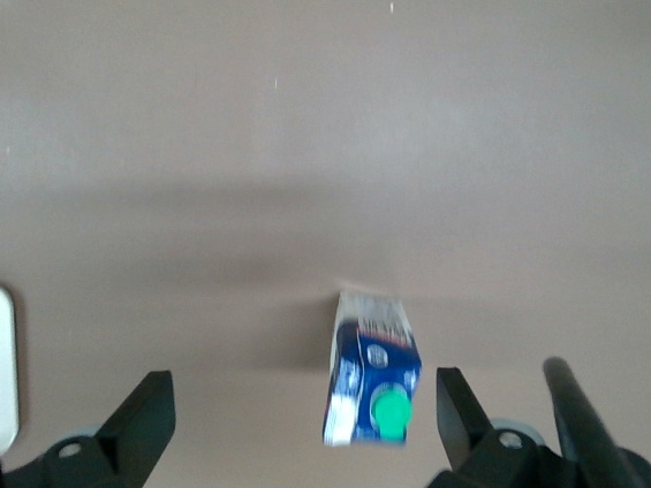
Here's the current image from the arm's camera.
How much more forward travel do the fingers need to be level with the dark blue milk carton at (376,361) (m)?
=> 0.187 meters
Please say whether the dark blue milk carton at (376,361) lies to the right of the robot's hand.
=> Yes
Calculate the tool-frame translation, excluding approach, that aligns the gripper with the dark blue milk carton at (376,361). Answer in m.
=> Right 0.046 meters, down 0.082 meters
